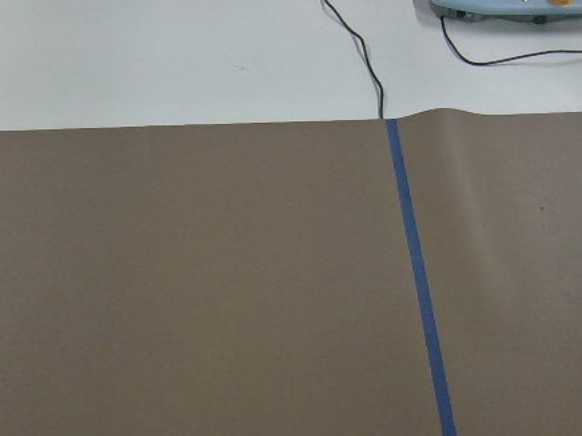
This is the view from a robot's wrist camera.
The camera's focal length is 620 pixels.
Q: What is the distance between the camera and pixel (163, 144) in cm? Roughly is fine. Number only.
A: 59
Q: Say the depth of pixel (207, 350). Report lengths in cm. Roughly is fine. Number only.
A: 47
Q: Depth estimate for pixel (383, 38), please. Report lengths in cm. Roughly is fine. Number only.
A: 84
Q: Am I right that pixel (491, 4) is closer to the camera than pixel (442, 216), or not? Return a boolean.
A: False
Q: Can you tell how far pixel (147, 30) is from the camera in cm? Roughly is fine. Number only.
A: 85
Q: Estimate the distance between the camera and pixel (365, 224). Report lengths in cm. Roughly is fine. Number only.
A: 53
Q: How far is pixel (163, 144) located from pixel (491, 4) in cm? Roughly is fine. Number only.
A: 50
